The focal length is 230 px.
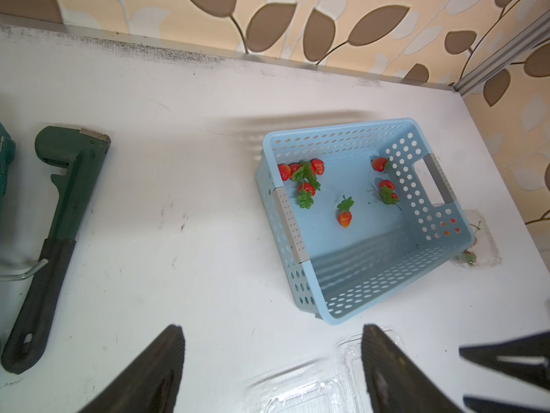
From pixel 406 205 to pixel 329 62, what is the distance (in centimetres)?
32.9

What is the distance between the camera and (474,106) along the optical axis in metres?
0.686

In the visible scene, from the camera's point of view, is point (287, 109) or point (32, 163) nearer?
point (32, 163)

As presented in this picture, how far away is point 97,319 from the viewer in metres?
0.231

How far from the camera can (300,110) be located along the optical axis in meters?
0.424

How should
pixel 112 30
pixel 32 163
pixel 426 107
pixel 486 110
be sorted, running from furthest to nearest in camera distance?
pixel 486 110, pixel 426 107, pixel 112 30, pixel 32 163

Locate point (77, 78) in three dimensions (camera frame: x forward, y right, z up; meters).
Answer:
(0.297, -0.259, 0.156)

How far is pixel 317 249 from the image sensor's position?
339 mm

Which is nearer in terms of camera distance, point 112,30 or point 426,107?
point 112,30

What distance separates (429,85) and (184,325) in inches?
31.08

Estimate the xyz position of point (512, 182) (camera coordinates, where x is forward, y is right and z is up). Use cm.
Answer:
(62.9, 64.4, 6.0)

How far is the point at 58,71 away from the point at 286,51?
367 millimetres

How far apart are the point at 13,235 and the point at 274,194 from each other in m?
0.264

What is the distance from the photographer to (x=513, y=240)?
532mm

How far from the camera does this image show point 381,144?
427 mm

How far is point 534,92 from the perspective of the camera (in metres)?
0.582

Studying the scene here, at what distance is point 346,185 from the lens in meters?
0.399

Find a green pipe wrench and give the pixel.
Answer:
(58, 229)
